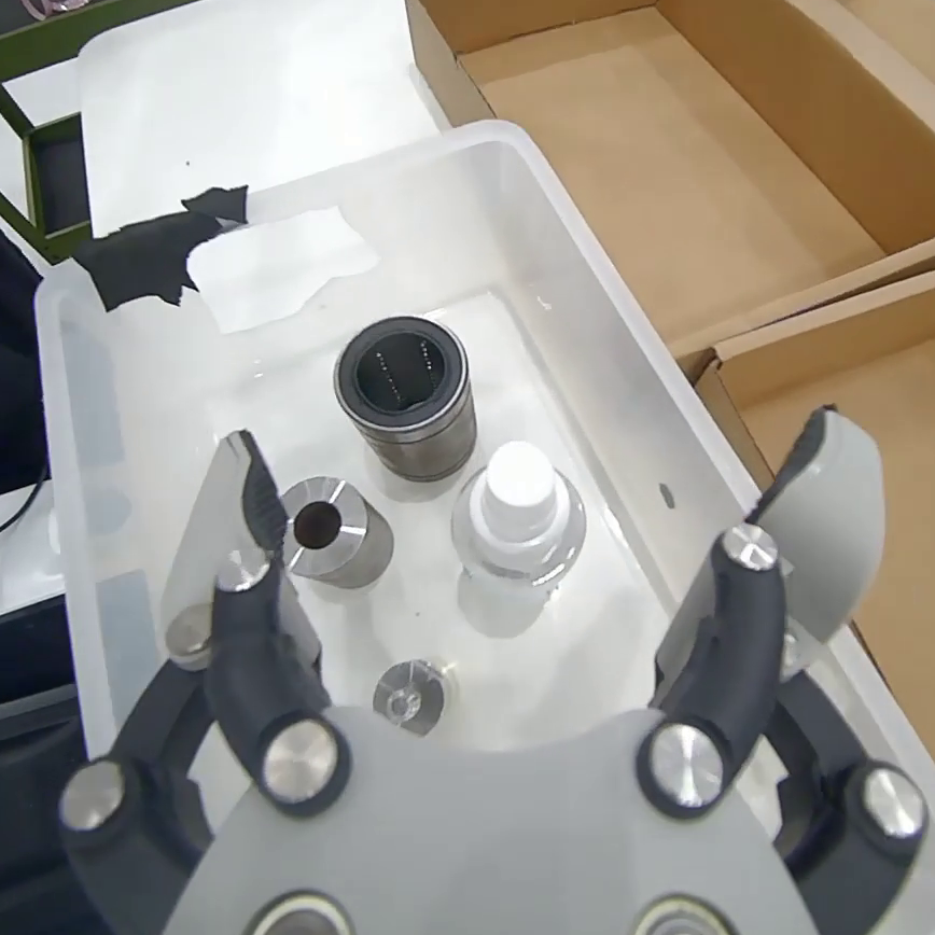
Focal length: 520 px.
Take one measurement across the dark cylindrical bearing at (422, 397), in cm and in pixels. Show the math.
True span ≈ 4.7 cm
Opposite edges: (343, 408), (470, 391)
Span in the image = √((470 - 343)² + (408 - 391)²) = 128 px
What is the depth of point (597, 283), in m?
0.182
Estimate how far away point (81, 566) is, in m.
0.145
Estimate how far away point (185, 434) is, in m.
0.259
